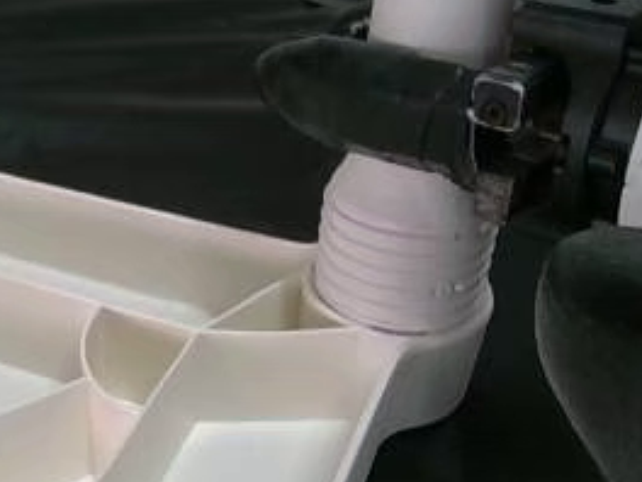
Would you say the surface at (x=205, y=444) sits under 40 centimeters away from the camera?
Yes
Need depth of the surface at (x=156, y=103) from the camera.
48.7 centimeters
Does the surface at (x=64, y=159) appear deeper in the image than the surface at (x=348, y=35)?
Yes
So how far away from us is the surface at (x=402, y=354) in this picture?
29.8 centimeters
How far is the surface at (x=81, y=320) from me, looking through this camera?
30.3 centimeters
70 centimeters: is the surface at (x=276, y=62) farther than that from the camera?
No
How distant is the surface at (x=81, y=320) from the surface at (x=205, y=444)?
6.0 centimeters
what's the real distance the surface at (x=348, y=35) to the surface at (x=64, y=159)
18.1 centimeters
